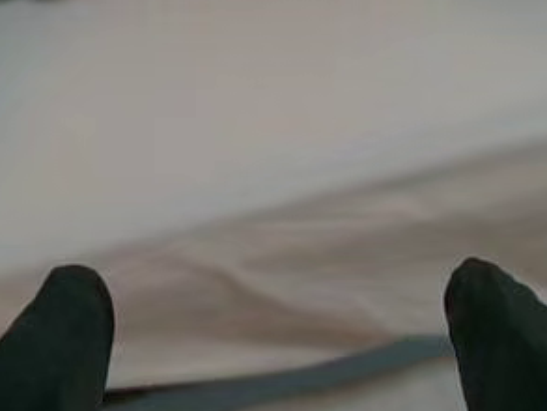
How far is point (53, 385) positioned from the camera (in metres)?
0.074

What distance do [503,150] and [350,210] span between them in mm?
88

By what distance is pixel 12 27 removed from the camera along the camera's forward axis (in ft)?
1.310

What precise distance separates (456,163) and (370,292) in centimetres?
11.4

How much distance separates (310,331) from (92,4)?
241 millimetres

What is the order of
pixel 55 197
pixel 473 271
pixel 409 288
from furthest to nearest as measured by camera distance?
1. pixel 409 288
2. pixel 55 197
3. pixel 473 271

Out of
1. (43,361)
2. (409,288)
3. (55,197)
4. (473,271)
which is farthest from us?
(409,288)

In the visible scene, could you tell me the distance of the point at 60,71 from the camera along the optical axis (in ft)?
1.280

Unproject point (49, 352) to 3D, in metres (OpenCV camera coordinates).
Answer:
(-0.024, 0.016, 0.080)

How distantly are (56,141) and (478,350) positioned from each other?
0.314m

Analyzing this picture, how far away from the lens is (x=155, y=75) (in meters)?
0.390

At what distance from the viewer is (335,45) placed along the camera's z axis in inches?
15.72

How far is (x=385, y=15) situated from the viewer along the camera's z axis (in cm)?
40.8

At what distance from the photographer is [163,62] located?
39.3 centimetres

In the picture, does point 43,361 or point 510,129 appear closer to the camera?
point 43,361

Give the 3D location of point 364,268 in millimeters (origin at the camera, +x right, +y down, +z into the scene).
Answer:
(53, 37, 458)

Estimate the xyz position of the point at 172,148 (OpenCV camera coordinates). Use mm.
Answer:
(-50, -28, 375)

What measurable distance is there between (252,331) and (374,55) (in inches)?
7.17

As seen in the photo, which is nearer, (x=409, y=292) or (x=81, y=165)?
(x=81, y=165)

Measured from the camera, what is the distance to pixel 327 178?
1.255 ft

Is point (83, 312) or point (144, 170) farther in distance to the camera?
point (144, 170)

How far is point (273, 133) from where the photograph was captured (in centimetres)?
37.9

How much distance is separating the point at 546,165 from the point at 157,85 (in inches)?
8.60
